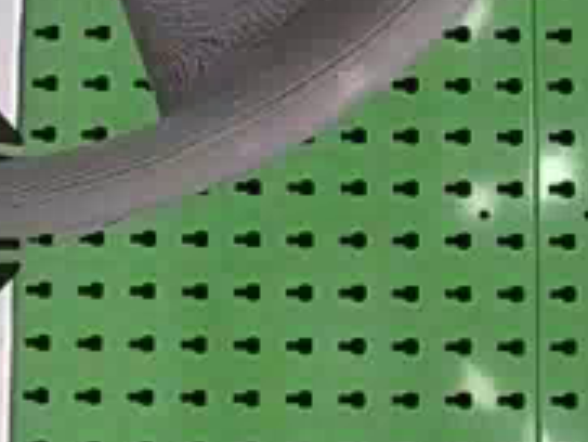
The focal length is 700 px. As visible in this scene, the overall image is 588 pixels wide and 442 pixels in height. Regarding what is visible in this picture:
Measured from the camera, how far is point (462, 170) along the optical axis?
2.182 ft

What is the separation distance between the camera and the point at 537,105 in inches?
26.20

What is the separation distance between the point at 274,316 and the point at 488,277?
0.205 meters

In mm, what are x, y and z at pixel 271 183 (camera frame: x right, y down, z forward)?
(-21, -36, 670)

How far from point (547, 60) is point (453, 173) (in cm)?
14.4

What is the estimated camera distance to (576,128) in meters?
0.664

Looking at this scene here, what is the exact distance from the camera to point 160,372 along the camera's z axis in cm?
66.5

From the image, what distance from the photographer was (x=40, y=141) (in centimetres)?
67.4

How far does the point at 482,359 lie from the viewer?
2.160 ft

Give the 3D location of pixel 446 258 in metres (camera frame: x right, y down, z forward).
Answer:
(0.144, 0.035, 0.663)

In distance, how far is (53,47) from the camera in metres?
0.678

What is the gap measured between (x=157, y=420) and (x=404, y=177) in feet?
1.070

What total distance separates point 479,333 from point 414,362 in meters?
0.067

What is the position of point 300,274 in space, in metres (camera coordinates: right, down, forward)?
(0.006, 0.050, 0.665)

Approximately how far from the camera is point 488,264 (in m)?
0.662

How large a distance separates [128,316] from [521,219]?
1.257 ft

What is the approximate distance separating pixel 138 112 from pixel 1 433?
324 mm

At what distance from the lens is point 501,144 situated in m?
0.665
